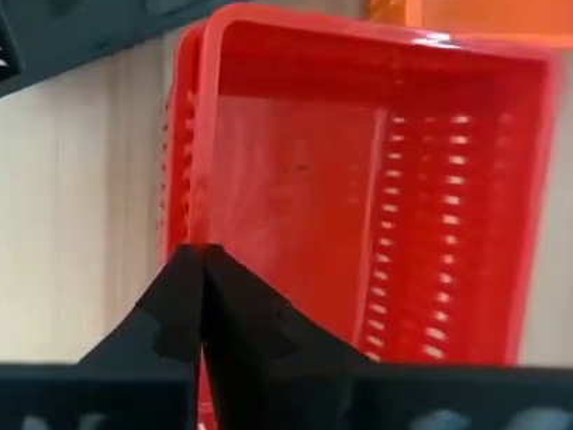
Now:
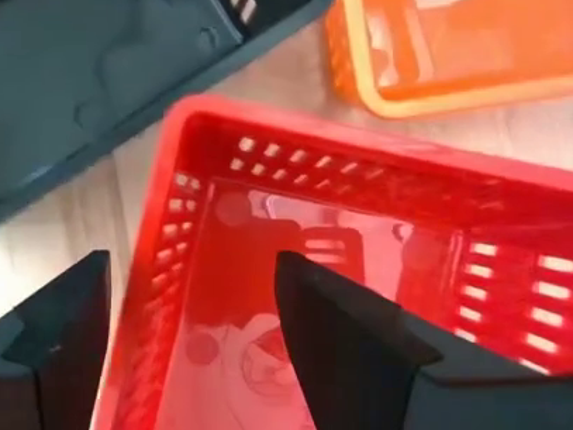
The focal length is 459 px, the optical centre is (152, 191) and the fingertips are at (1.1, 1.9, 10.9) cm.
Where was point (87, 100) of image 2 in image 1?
out of view
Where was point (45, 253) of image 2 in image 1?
[89, 116]
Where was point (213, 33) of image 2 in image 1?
out of view
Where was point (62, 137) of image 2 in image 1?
[121, 14]
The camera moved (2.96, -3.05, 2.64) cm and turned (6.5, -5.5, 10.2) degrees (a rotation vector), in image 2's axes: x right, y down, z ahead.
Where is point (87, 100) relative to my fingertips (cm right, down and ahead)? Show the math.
In image 1: out of view, so can't triangulate
Depth by eye: about 17.6 cm
Right of the camera = (x - centre x) * depth / focal length = (87 - 152) * 17.6 / 459 = -2.5 cm
Down from the camera = (y - centre y) * depth / focal length = (100 - 191) * 17.6 / 459 = -3.5 cm
From the fingertips = (right, down, depth) - fingertips = (-2.5, -3.5, 17.6) - (1.1, 1.9, 10.9) = (-3.6, -5.4, 6.7) cm
Between the fingers? no
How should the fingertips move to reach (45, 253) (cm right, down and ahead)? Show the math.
In image 1: (89, 116)
Lens distortion: small
Corrected for the turn = (89, 116) rotated by (-6.5, 5.5, -10.2) degrees = (126, 177)
Parallax in x = 126 - 45 = 81 px
Pixels from centre = 126 - 152 = -26 px
Depth = (focal length * move right - pixels from centre * move ahead) / parallax = (459 * 2.96 - (-26) * 2.64) / 81 = (1358.64 - (-68.64)) / 81 = 1427.28 / 81 = 17.6 cm
Right of the camera = (x - centre x) * depth / focal length = (45 - 152) * 17.6 / 459 = -4.1 cm
Down from the camera = (y - centre y) * depth / focal length = (253 - 191) * 17.6 / 459 = 2.4 cm
From the fingertips = (right, down, depth) - fingertips = (-4.1, 2.4, 17.6) - (1.1, 1.9, 10.9) = (-5.2, 0.5, 6.7) cm
Between the fingers? no
